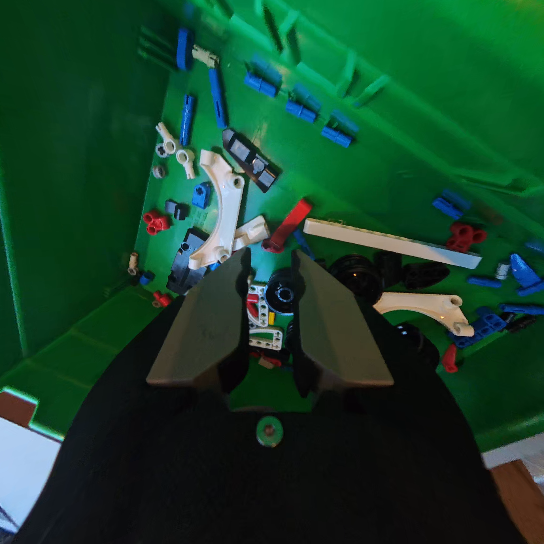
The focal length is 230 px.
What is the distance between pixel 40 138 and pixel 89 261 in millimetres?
78

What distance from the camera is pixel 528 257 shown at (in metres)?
0.132

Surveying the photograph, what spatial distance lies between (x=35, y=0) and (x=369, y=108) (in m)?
0.100

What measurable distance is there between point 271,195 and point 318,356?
0.102 m

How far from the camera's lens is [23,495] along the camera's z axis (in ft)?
1.322

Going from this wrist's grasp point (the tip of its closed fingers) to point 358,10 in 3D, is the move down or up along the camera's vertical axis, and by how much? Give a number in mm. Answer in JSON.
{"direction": "up", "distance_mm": 27}

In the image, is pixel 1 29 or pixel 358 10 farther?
pixel 1 29

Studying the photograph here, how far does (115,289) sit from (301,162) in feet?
0.545

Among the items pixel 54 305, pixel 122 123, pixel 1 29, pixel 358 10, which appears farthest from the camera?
pixel 54 305

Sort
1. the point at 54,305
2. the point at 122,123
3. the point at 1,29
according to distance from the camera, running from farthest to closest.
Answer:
1. the point at 54,305
2. the point at 122,123
3. the point at 1,29

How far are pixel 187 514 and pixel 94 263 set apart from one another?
6.07 inches

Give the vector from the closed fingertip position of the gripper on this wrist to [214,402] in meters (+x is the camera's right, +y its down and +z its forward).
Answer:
(-0.014, 0.048, -0.094)

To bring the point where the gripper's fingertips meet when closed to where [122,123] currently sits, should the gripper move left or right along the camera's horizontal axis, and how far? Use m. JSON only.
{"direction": "left", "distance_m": 0.072}

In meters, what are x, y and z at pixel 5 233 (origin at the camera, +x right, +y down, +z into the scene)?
(-0.107, -0.016, 0.092)

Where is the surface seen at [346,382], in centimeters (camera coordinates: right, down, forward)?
(2.1, 3.1, 6.3)

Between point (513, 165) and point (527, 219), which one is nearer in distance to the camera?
point (513, 165)

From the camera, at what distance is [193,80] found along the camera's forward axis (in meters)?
0.118

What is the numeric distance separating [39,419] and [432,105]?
21.4cm

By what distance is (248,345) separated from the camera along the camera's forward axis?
79 millimetres

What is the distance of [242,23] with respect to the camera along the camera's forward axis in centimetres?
6.8

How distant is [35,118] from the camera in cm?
7.9

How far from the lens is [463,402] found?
6.41 inches

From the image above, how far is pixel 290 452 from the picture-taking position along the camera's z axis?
47 mm

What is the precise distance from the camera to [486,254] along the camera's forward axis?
5.32 inches

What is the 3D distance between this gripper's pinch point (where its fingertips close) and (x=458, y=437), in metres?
0.121

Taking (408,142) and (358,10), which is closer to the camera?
(358,10)

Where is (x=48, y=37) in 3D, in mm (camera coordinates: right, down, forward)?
(-69, -73, 71)
